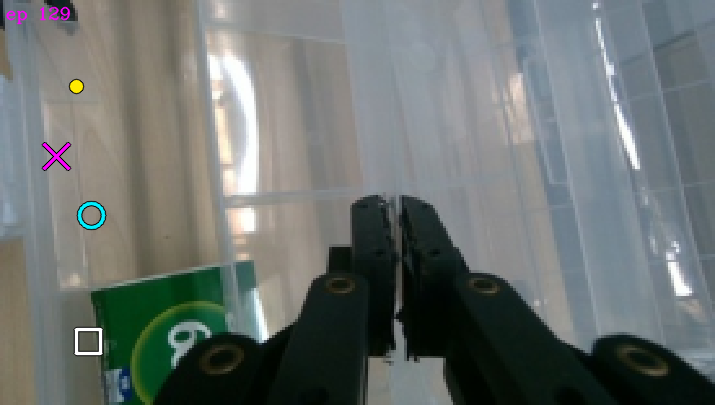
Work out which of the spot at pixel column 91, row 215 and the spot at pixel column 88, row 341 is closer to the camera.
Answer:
The closer one is the spot at pixel column 88, row 341.
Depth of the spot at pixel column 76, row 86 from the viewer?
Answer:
Depth: 241 mm.
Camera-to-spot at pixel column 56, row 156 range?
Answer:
About 230 mm.
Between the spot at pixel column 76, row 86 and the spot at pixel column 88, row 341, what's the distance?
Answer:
roughly 171 mm
